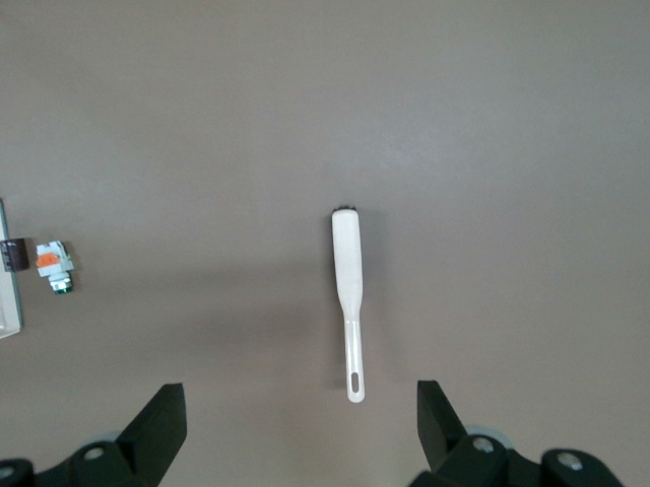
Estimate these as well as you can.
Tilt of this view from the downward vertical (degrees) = 8
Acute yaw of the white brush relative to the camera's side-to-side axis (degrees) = 86
